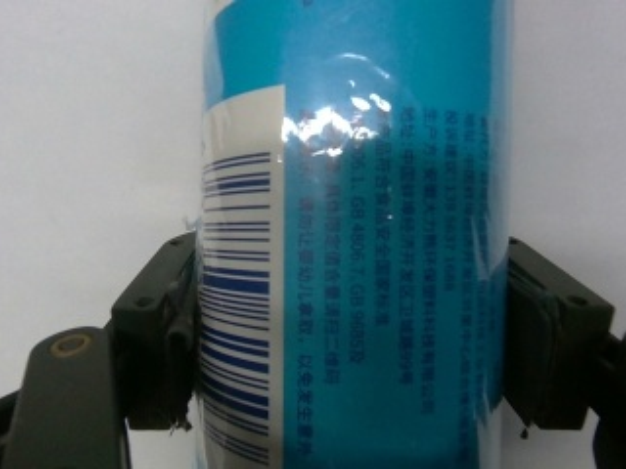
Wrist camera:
[INFO] depth to the tube @ (358,243) (inches): 2.4
[INFO] depth to the spot at pixel (419,159) (inches): 2.4
[INFO] depth to the spot at pixel (198,71) (inches): 5.2
[INFO] depth to the spot at pixel (380,215) (inches): 2.4
[INFO] depth to the spot at pixel (417,229) (inches): 2.4
[INFO] depth to the spot at pixel (443,38) (inches): 2.4
